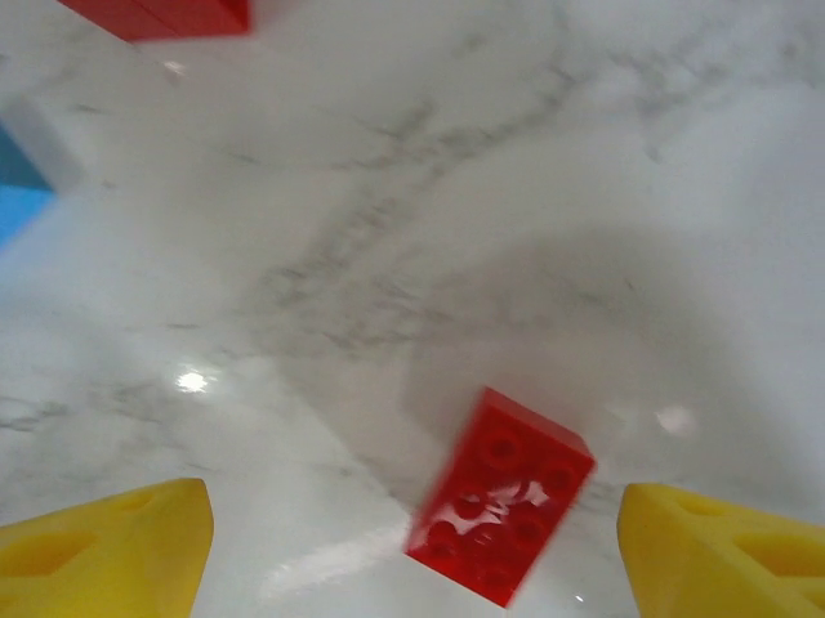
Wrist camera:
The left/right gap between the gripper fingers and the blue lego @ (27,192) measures 112 mm to the left.
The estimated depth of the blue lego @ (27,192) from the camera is 145 mm.
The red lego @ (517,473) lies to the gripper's right.
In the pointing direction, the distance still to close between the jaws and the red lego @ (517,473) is 30 mm.
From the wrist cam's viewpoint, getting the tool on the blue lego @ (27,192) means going up.
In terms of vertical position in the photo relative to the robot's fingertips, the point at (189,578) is further down.
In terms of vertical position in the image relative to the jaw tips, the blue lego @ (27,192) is further up.
